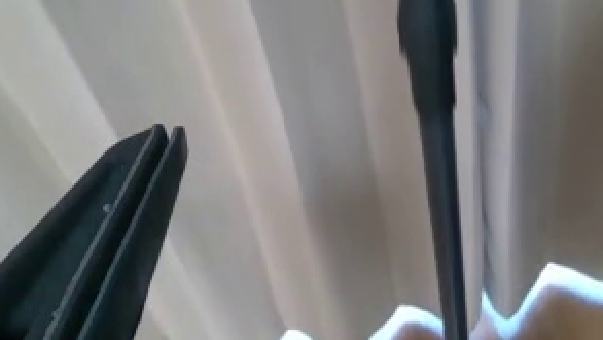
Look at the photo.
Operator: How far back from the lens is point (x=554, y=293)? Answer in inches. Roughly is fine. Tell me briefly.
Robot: Point (x=554, y=293) has a depth from the camera of 44 inches.
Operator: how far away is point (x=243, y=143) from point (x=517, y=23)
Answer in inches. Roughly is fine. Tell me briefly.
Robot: The vector from point (x=517, y=23) to point (x=243, y=143) has a length of 12 inches.
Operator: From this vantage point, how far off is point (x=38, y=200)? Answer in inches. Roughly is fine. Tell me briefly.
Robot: The distance between the lens and point (x=38, y=200) is 30 inches.
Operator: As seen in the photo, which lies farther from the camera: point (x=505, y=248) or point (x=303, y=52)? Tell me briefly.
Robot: Between point (x=505, y=248) and point (x=303, y=52), the one lying at greater depth is point (x=505, y=248).
